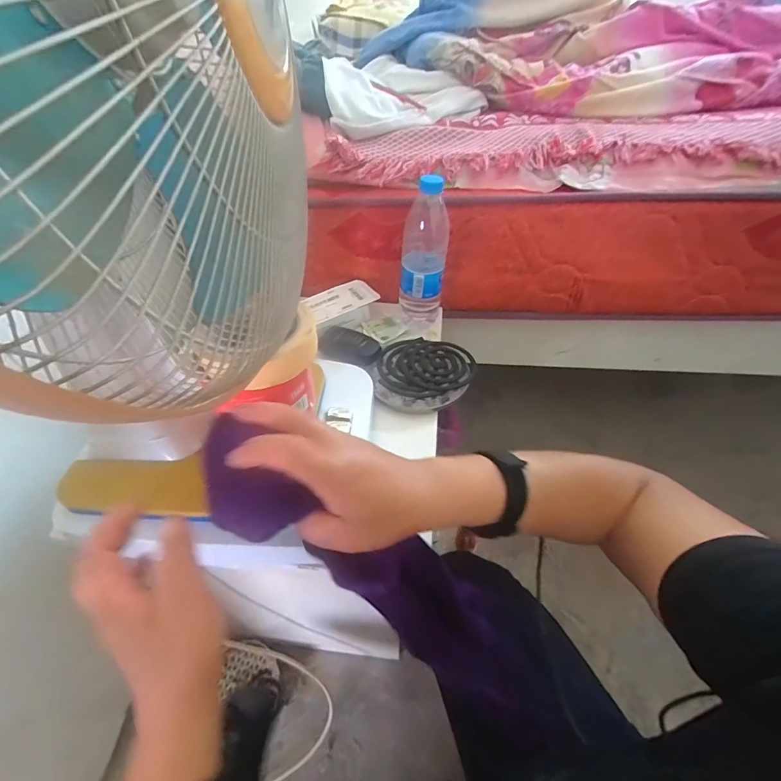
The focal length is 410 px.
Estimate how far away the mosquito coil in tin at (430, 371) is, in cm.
58.3
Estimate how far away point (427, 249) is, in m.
0.580
